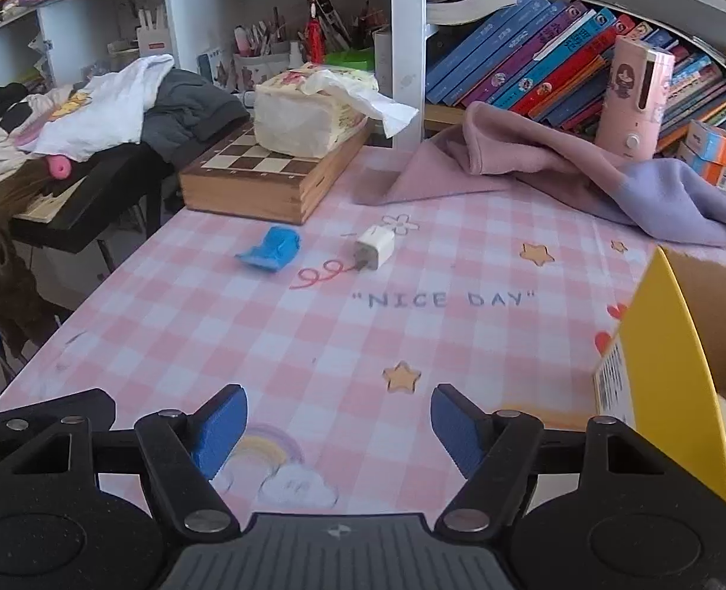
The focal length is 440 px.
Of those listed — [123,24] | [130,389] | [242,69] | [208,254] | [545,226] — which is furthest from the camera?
[123,24]

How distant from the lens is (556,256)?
16.05 inches

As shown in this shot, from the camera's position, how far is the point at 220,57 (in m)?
0.718

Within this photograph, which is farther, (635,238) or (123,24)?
(123,24)

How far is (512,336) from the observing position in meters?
0.332

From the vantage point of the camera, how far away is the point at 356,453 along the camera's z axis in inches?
10.26

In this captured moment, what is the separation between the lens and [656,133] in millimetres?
453

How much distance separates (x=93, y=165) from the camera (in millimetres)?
514

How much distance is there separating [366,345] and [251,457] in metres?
0.119

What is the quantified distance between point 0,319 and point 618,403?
3.124ft

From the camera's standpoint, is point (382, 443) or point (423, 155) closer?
point (382, 443)

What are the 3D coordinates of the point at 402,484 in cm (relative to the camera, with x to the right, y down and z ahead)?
(2.5, 11.2, 24.5)

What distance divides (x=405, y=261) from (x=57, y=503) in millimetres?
364

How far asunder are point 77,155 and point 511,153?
57.6 centimetres

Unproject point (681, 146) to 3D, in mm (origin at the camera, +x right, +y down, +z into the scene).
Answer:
(460, -207, 486)

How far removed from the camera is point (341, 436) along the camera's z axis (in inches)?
10.59

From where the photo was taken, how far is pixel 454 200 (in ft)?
1.575

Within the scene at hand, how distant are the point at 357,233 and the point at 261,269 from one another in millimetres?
102

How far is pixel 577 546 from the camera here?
48 mm

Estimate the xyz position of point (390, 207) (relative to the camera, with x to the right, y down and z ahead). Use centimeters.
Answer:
(3.0, -9.4, 46.8)

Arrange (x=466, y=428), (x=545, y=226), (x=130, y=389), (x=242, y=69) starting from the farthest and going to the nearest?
1. (x=242, y=69)
2. (x=545, y=226)
3. (x=130, y=389)
4. (x=466, y=428)

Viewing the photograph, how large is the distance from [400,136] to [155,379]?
17.29 inches

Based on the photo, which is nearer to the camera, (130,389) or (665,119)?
(130,389)
